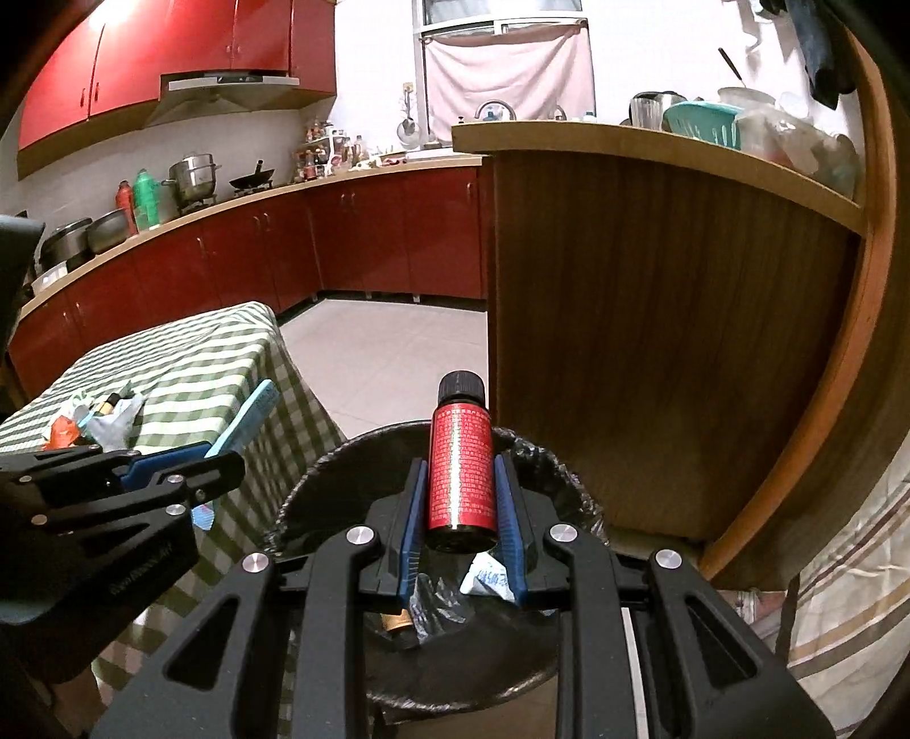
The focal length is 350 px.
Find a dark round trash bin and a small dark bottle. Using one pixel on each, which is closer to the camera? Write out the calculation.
Dark round trash bin: at (497, 655), depth ~ 16.1 cm
Small dark bottle: at (459, 501), depth ~ 10.1 cm
Depths: 10.1 < 16.1
Closer: small dark bottle
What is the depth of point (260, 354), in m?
0.283
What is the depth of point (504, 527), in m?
0.088
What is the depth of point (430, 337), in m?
1.534
